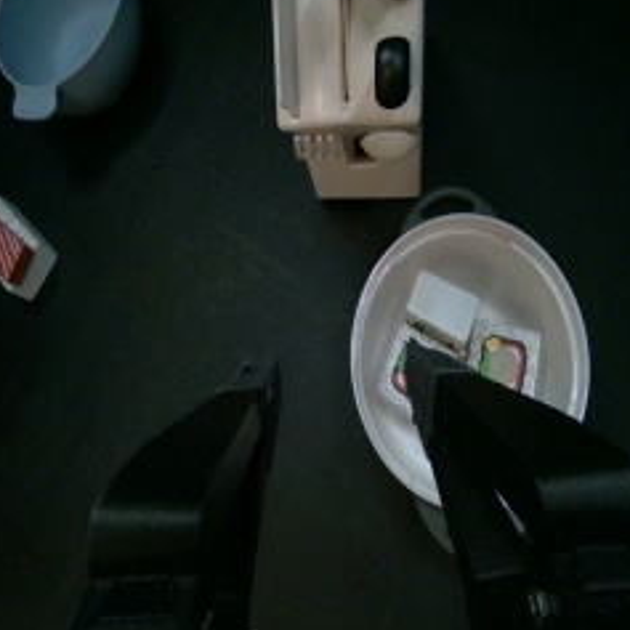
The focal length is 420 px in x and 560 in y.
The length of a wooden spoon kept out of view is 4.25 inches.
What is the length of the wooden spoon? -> 4.25 inches
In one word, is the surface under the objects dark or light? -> Dark
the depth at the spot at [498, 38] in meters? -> 0.358 meters.
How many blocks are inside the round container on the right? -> Three blocks
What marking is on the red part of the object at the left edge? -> It has light diagonal stripes.
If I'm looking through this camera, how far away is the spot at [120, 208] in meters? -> 0.405 meters.
